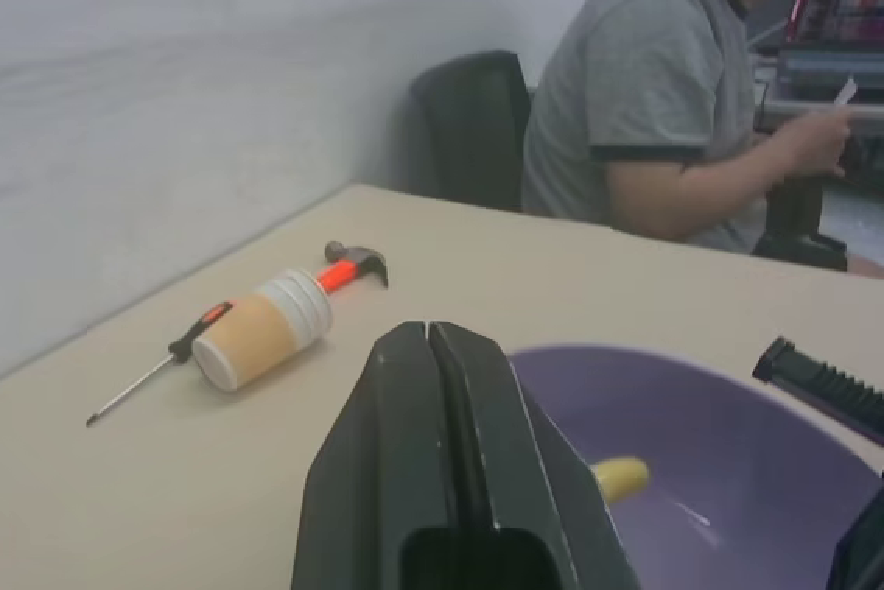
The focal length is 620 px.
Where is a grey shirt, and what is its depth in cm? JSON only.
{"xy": [646, 81], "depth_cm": 77.3}
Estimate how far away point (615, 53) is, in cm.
78.7
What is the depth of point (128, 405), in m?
0.474
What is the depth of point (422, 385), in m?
0.073
